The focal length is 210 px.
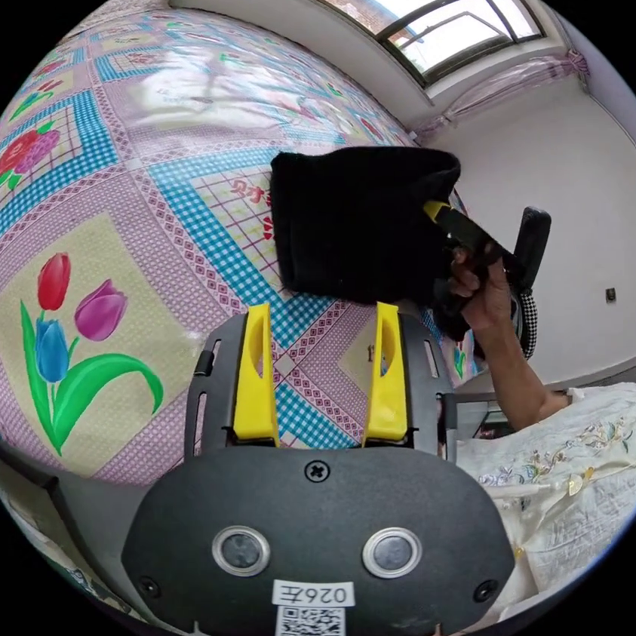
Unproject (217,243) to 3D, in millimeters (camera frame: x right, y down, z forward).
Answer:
(-117, -85, 222)

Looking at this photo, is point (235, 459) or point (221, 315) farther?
point (221, 315)

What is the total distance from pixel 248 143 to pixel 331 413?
44.3cm

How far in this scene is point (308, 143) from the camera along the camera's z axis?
1.253 ft

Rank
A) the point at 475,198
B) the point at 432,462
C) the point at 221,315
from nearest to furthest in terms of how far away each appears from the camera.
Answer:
the point at 432,462 → the point at 221,315 → the point at 475,198

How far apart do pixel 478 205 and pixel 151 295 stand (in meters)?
2.320

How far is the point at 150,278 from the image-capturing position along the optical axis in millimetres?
172

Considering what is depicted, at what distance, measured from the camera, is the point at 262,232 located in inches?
10.32

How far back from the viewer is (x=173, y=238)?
19.0 cm

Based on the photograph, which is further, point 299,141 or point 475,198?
point 475,198

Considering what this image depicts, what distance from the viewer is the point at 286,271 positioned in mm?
270

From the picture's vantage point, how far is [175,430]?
15.6cm

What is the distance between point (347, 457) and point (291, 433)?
8.19 inches

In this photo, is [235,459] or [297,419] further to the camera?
[297,419]

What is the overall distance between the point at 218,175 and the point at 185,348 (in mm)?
229

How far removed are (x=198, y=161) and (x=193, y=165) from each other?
12mm

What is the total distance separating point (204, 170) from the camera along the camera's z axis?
222 millimetres

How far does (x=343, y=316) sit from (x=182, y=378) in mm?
232

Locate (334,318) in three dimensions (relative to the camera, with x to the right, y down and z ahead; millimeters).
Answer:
(24, 1, 310)

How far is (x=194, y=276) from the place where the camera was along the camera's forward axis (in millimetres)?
201

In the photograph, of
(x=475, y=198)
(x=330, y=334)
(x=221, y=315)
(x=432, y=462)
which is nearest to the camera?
(x=432, y=462)

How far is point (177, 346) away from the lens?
17.9 cm

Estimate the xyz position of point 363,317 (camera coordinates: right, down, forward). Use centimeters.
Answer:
(7.6, -0.1, 35.1)
